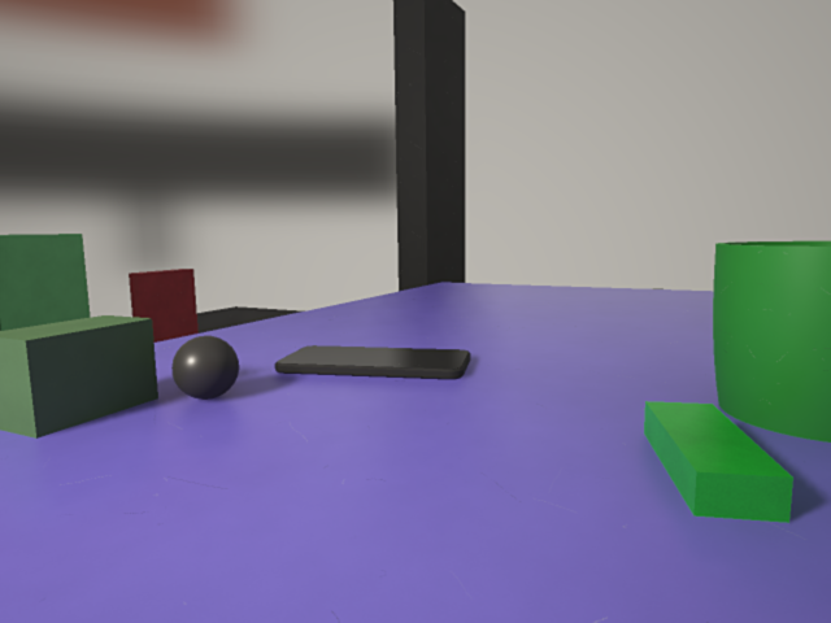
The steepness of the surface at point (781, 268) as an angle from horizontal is 90 degrees.
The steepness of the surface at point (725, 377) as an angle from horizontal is 83 degrees.
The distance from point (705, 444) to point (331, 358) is 0.292 m.
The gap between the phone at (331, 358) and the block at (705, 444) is 0.149 m.
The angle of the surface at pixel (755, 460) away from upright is 90 degrees.
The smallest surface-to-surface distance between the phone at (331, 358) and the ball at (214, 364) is 0.053 m.
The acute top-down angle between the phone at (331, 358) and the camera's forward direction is 79 degrees.
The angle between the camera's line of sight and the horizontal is 8 degrees.
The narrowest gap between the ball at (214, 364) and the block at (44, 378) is 0.013 m.
